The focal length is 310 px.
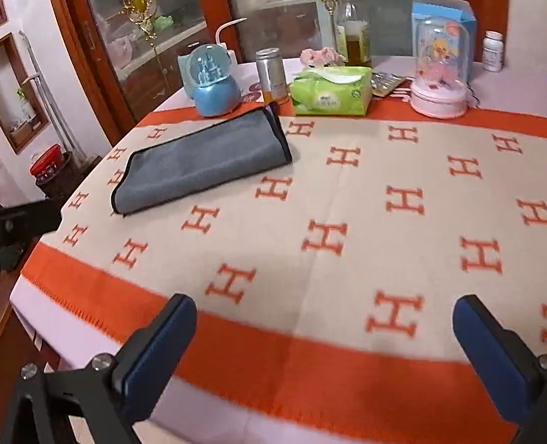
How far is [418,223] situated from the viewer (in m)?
0.315

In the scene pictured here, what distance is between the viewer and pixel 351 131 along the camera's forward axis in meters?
0.467

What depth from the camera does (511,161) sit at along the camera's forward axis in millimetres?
335

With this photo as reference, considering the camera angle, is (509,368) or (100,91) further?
(100,91)

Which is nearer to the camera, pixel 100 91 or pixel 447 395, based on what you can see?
pixel 447 395

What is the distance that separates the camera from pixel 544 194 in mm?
283

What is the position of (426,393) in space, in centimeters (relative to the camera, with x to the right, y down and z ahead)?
(11.8, 14.5, 19.9)

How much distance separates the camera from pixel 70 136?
1.465 m

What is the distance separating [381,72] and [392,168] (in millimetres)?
351

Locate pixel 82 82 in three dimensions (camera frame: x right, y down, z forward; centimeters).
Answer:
(-95.4, -63.6, 114.6)

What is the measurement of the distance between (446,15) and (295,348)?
0.620 metres

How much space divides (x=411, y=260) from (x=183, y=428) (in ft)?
0.928

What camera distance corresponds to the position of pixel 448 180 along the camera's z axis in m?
0.347

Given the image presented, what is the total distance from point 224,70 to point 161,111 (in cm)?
26.0

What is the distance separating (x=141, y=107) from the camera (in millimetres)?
1283

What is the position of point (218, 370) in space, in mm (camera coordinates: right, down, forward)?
(-57, 140, 264)

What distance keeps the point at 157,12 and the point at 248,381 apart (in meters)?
1.168

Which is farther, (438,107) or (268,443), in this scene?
(438,107)

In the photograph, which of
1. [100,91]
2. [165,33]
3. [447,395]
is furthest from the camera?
[100,91]

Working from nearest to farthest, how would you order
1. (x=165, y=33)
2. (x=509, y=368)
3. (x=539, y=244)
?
(x=509, y=368) < (x=539, y=244) < (x=165, y=33)

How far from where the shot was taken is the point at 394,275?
11.14 inches

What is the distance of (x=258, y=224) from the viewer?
14.86 inches

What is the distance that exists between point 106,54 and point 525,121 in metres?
1.517
